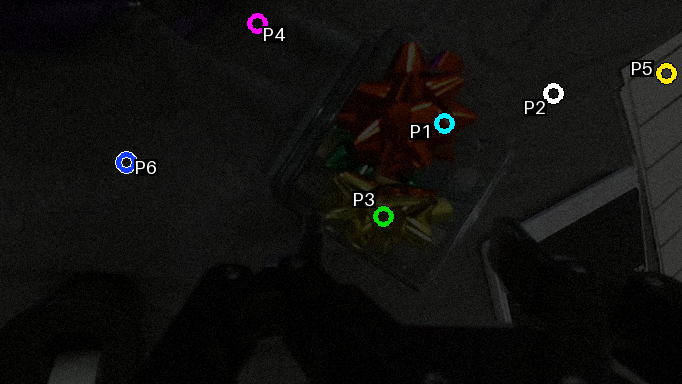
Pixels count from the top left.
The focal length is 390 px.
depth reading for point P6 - 23.7 centimeters.
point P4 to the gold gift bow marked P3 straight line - 15.7 centimeters.
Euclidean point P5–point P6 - 51.7 centimeters.
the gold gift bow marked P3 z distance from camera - 18.6 centimeters.
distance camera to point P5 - 41.3 centimeters.
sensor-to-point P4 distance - 25.3 centimeters.
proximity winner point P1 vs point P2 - Point P1.
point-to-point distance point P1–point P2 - 23.8 centimeters.
